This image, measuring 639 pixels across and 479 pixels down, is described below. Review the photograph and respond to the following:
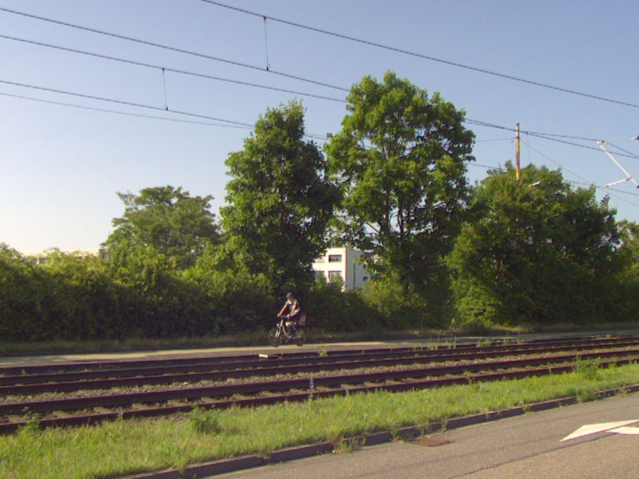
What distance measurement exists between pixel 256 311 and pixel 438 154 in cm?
1110

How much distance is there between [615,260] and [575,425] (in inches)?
1524

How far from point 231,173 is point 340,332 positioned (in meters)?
7.66

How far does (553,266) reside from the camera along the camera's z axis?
4167cm

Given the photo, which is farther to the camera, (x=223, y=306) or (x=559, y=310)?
(x=559, y=310)

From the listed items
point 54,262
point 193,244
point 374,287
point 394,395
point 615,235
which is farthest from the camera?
point 193,244

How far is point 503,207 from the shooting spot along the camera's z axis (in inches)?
1514

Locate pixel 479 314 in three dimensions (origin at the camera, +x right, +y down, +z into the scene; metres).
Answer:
(8.39, 3.87, 38.51)

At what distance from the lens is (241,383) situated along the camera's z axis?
1236cm

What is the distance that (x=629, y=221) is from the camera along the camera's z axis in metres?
52.5

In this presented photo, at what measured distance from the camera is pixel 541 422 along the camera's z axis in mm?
9208

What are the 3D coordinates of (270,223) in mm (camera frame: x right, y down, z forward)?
(-1970, -577, 27730)

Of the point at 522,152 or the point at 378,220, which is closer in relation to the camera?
the point at 378,220

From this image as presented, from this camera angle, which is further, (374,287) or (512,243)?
(512,243)

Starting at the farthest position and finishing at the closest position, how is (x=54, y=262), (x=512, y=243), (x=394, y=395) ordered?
(x=512, y=243)
(x=54, y=262)
(x=394, y=395)

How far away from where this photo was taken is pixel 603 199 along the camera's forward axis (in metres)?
44.1

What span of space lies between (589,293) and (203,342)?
1132 inches

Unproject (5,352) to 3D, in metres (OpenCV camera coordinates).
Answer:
(-9.08, 3.12, 19.16)

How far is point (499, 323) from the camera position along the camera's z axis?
125 ft

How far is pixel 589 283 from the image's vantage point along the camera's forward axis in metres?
44.2

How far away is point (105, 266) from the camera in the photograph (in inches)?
931

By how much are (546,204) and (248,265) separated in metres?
17.5

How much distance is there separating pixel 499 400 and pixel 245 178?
18800 mm
